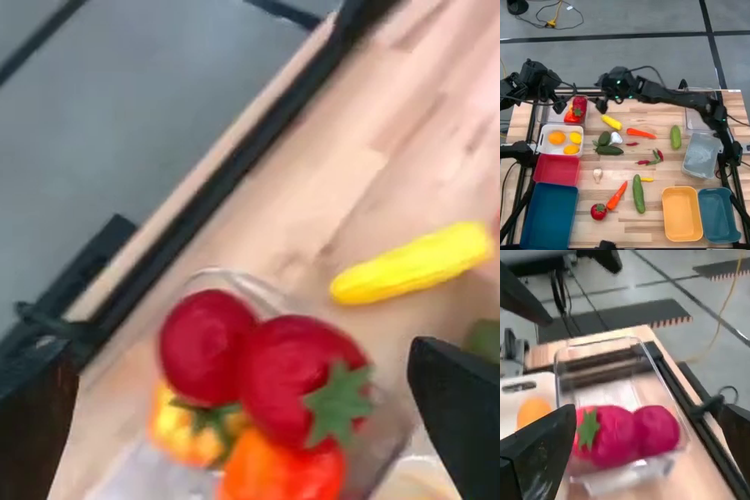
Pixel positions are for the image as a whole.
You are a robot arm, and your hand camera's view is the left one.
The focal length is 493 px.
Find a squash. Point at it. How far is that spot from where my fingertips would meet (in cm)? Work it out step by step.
Where the fingertips would meet: at (244, 363), depth: about 11.0 cm
Squash: at (411, 261), depth: about 36.0 cm
Forward = object depth - fingertip depth = 36.0 - 11.0 = 25.0 cm
Right of the fingertips: about 14.6 cm
Down from the fingertips: about -3.1 cm
Distance = sqrt(forward^2 + right^2 + down^2) = sqrt(25.0^2 + 14.6^2 + (-3.1)^2) = 29.1 cm
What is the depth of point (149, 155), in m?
1.49
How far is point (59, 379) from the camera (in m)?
0.10
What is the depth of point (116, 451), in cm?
36.8
